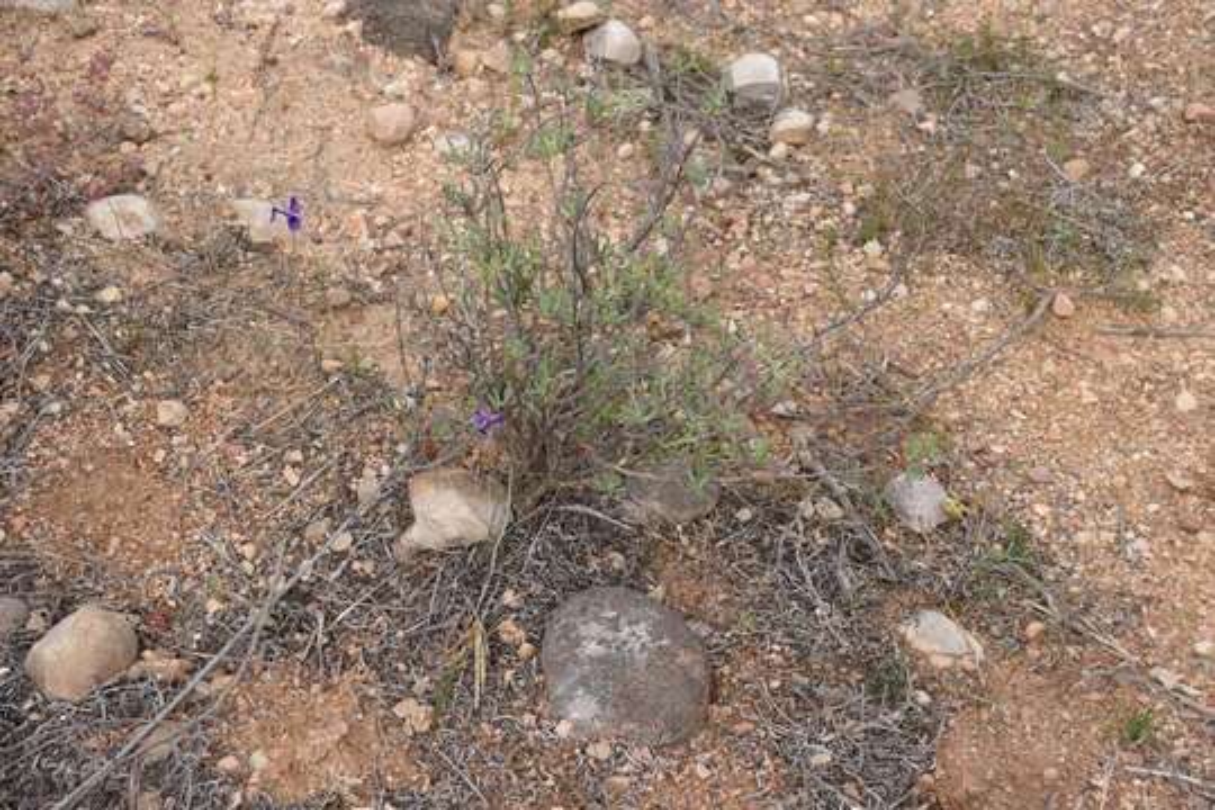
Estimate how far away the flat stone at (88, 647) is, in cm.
239.5
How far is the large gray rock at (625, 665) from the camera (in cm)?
243.4
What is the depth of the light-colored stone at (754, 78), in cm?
353.7
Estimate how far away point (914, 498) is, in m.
2.78
